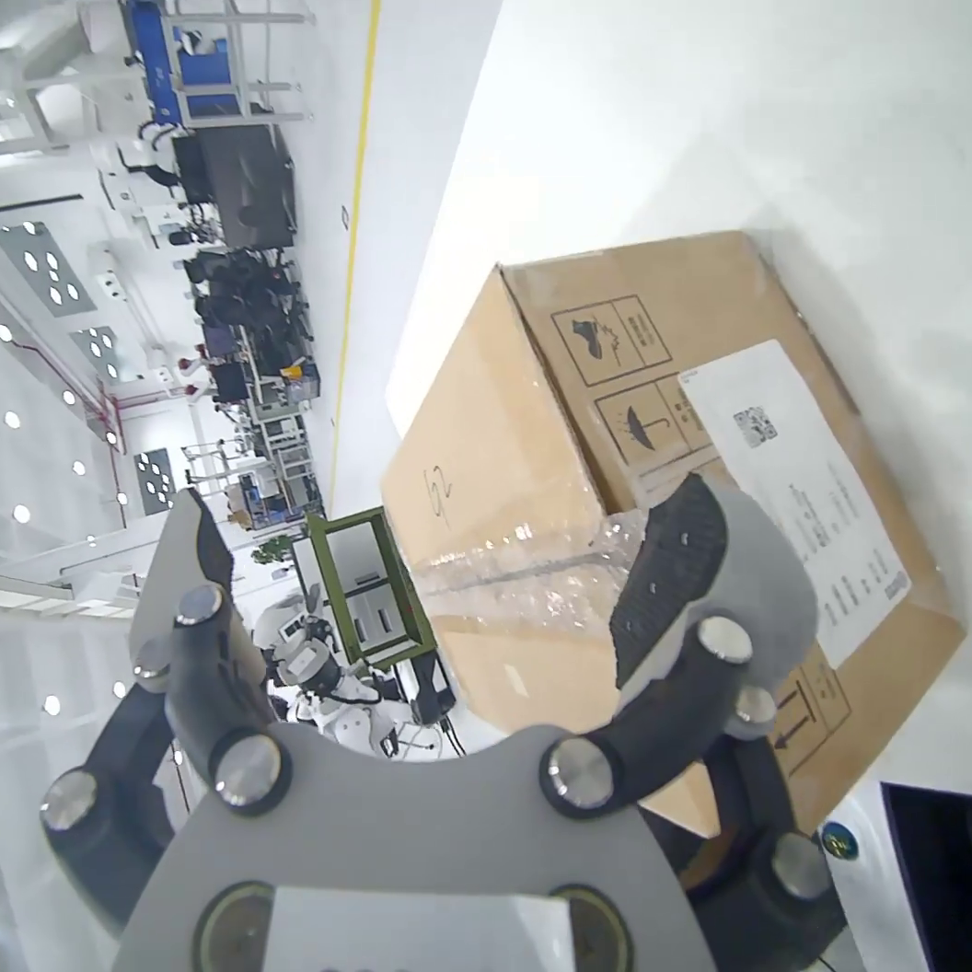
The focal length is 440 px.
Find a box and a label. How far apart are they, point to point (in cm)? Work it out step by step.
Box: at (591, 379), depth ≈ 18.3 cm
Label: at (763, 420), depth ≈ 20.1 cm
Offset in the image plane ≈ 9.3 cm
Depth offset = 20.1 − 18.3 = 1.8 cm
Total distance = √(offset in the image plane² + depth offset²) = √(9.3² + 1.8²) = 9.5 cm
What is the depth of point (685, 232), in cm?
26.4
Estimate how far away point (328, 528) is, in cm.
181.0
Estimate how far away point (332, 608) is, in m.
1.76
